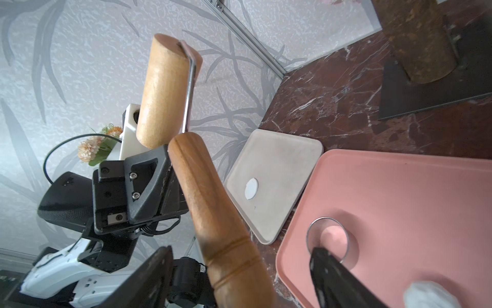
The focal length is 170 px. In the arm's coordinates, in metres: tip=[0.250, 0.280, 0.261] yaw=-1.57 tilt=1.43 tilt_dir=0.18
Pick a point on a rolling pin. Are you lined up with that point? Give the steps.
Rolling pin: at (236, 271)
Spot straight below the gripper: (241, 253)
Error right in the picture ≈ 0.005 m, ignoring height (the point only appears left of the landing spot because of the viewpoint)
Error up in the picture ≈ -0.011 m
Picture right, in the arm's axes = (cos(yaw), sin(yaw)) = (cos(-1.57), sin(-1.57)) = (0.001, -1.000)
Picture up, in the arm's axes = (-sin(yaw), cos(yaw)) = (1.000, 0.001)
Move = error right * picture right + error up * picture up = 0.005 * (0.001, -1.000) + (-0.011) * (1.000, 0.001) = (-0.011, -0.005) m
New position = tip + move = (0.250, 0.280) + (-0.011, -0.005) = (0.239, 0.275) m
Length of the move = sqrt((-0.011)^2 + (-0.005)^2) = 0.012 m
Lined up (within 0.02 m)? 0.012 < 0.02, so yes
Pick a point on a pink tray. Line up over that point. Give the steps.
Pink tray: at (412, 204)
Spot straight below the gripper: (241, 253)
Error right in the picture ≈ 0.065 m
Error up in the picture ≈ 0.104 m
Picture right, in the arm's axes = (cos(yaw), sin(yaw)) = (cos(-1.57), sin(-1.57)) = (0.001, -1.000)
Picture up, in the arm's axes = (-sin(yaw), cos(yaw)) = (1.000, 0.001)
Move = error right * picture right + error up * picture up = 0.065 * (0.001, -1.000) + 0.104 * (1.000, 0.001) = (0.104, -0.065) m
New position = tip + move = (0.250, 0.280) + (0.104, -0.065) = (0.354, 0.215) m
Length of the move = sqrt(0.104^2 + (-0.065)^2) = 0.123 m
Lined up already (within 0.02 m)? 0.123 >= 0.02, so no
